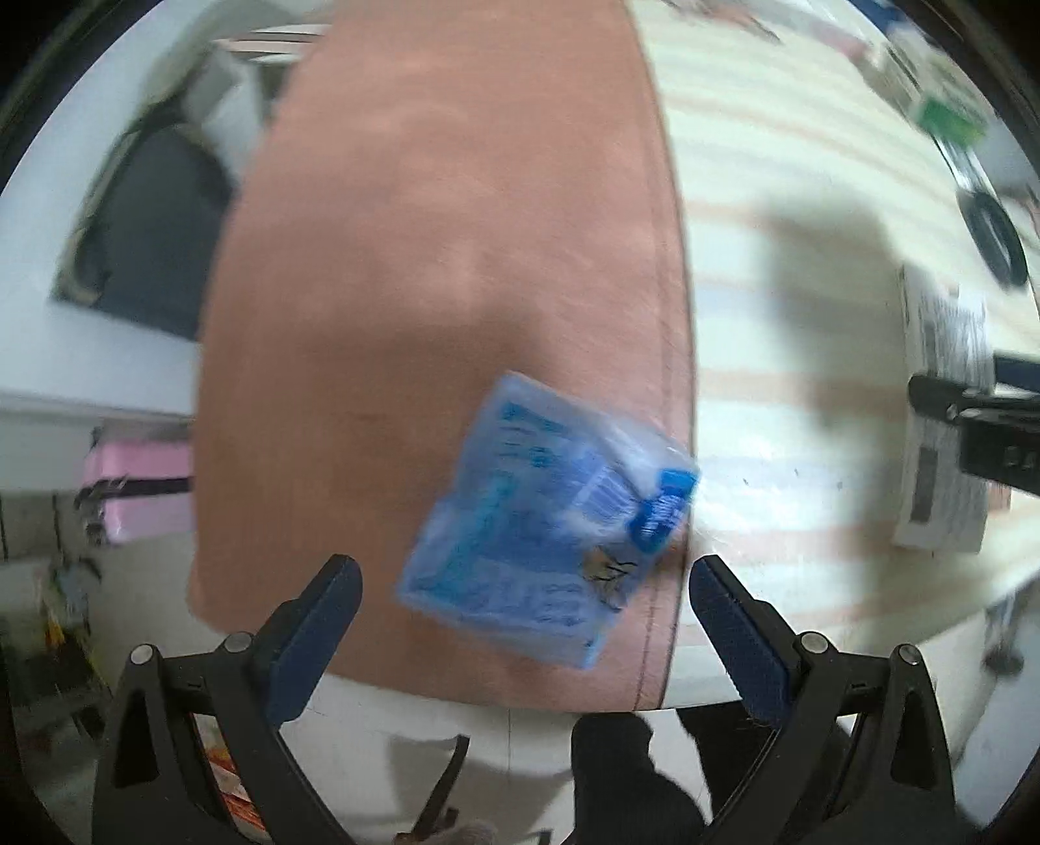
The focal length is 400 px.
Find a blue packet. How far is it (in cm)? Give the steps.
Pixel: (565, 503)
Endpoints: (453, 480), (647, 573)
Span in the image = √((647 − 453)² + (573 − 480)²) = 215 px
True span ≈ 8.7 cm
Depth = focal length × true span / span in the image = 400 × 8.7 / 215 = 16.2 cm
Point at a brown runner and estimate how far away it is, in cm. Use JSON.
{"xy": [456, 209], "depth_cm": 18.3}
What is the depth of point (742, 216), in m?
0.164
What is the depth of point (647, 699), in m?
0.156
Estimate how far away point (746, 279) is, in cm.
16.1
